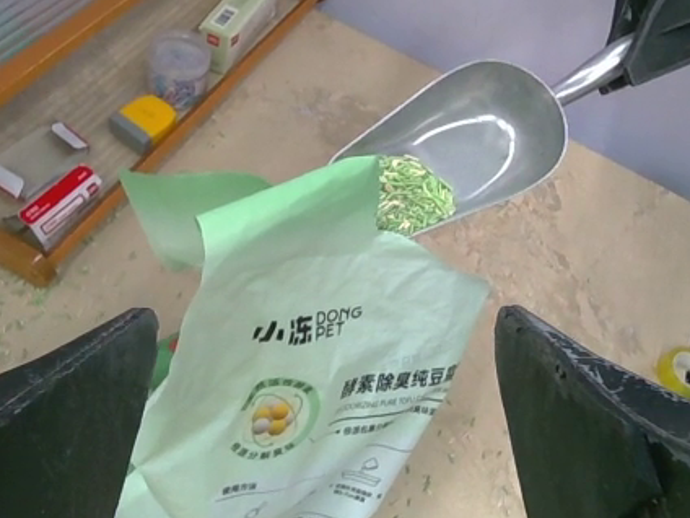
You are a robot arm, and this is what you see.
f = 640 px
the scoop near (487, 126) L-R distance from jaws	Right: 8.7 cm
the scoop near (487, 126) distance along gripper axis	21.6 cm
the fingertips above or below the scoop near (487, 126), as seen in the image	Below
